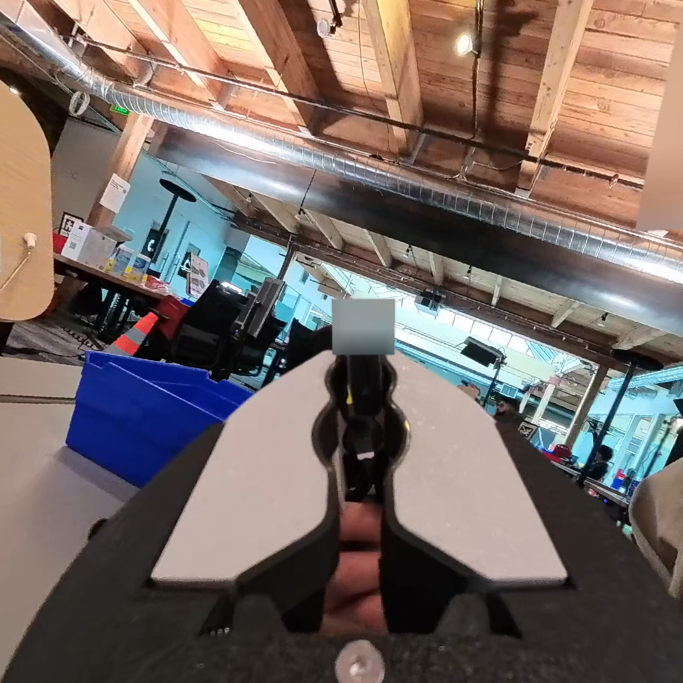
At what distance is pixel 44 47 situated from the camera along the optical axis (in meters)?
4.984

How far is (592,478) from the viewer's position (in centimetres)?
361.0

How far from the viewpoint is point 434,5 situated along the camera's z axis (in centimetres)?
314.3

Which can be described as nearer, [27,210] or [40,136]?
[27,210]

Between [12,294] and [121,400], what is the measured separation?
0.133 meters

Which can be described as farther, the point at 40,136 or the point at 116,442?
the point at 40,136

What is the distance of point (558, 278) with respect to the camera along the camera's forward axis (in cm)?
410.8

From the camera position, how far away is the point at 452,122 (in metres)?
4.169

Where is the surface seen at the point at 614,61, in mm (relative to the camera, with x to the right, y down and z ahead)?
(1839, -1838, 2830)

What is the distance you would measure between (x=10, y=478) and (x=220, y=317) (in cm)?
291.2

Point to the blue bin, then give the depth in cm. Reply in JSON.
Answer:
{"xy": [134, 420], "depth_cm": 40.6}

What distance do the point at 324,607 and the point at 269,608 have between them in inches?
6.44

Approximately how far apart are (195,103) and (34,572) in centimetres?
624.0

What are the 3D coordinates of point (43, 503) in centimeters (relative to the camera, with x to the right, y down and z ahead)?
(-23.3, 13.1, 32.0)

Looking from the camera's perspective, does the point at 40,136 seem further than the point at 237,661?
Yes

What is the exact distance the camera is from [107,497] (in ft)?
1.196

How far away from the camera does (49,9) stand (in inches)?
206.44

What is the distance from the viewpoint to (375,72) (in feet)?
13.141
